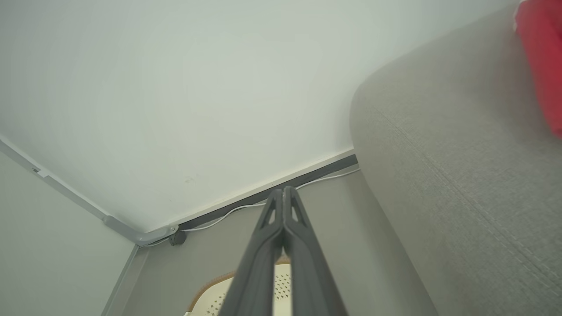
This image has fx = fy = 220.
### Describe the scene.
A gripper points toward the corner of a room with pale walls and a grey floor. A large grey upholstered piece of furniture stands on the right, and a pale object with holes and a tan rim is partly visible at the bottom. A thin white cable runs along the base of the wall.

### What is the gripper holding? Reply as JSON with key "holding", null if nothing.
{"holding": null}

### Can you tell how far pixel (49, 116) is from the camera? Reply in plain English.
Pixel (49, 116) sits about 0.607 meters away.

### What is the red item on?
The red item is on the grey upholstered furniture.

